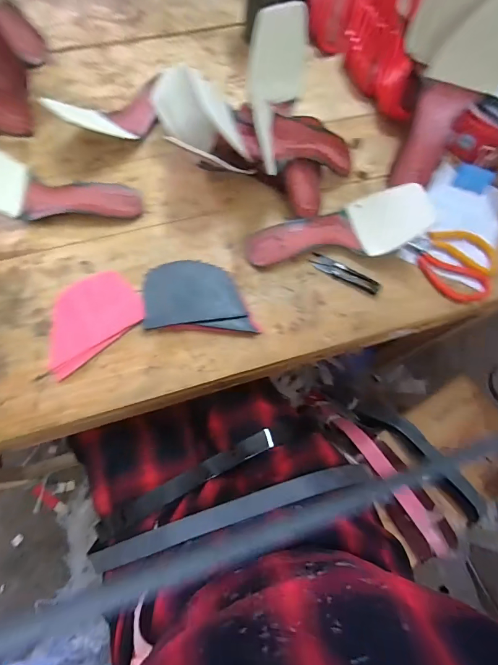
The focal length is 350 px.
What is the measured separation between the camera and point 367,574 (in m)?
0.240

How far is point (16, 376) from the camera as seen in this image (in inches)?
16.37

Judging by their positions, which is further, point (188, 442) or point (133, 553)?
point (188, 442)

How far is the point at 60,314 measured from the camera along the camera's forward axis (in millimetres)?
437

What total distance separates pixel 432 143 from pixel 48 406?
2.040ft

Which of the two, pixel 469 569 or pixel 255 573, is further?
pixel 469 569

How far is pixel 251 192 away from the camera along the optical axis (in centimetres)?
53.4

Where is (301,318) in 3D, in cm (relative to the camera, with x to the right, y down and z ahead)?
(7.0, -1.8, 47.3)

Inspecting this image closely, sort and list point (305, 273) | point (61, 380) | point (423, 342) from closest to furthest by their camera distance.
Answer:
1. point (61, 380)
2. point (305, 273)
3. point (423, 342)

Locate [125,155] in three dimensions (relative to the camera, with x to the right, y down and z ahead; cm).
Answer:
(-18.8, -26.6, 53.6)

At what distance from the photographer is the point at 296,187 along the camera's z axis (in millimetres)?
502

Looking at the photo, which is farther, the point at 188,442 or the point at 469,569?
the point at 469,569

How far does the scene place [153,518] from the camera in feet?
1.465

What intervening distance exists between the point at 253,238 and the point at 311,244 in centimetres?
8.3

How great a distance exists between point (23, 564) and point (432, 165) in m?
1.305

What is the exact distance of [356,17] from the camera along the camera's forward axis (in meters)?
0.595

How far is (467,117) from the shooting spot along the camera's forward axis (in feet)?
1.824

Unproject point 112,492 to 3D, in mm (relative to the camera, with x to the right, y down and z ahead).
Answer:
(-182, 214, 454)

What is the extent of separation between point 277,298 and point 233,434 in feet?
0.700

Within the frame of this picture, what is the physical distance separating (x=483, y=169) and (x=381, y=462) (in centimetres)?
49.2

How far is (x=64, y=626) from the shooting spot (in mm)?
866

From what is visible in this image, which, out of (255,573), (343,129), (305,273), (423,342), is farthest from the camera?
(423,342)

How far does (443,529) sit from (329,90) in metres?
0.766
